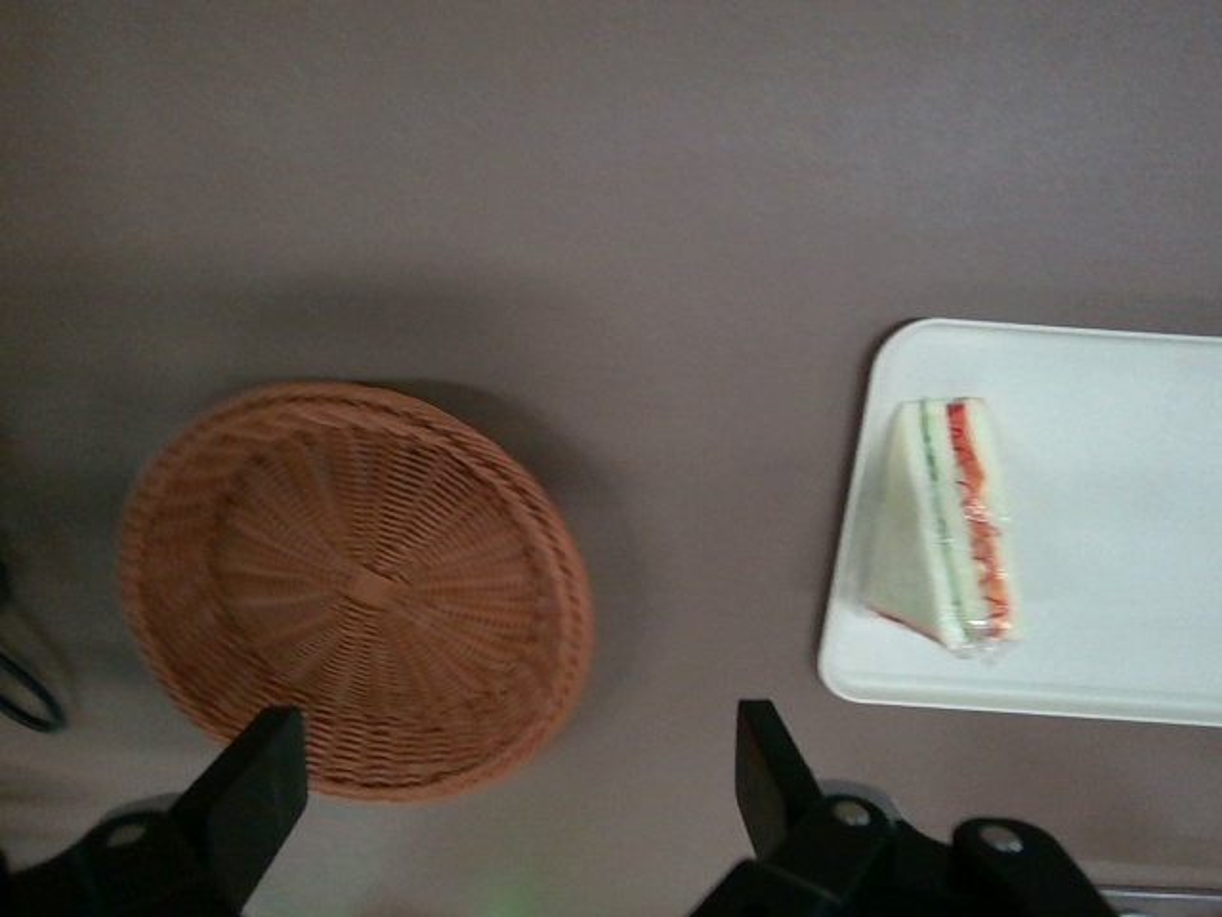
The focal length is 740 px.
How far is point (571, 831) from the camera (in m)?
0.577
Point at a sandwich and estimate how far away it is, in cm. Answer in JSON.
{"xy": [946, 520], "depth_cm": 40.8}
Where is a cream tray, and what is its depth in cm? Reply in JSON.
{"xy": [1125, 537], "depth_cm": 47.3}
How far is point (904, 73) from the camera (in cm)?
38.8
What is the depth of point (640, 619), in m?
0.508
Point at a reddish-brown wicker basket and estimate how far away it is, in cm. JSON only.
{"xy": [354, 583], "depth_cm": 48.9}
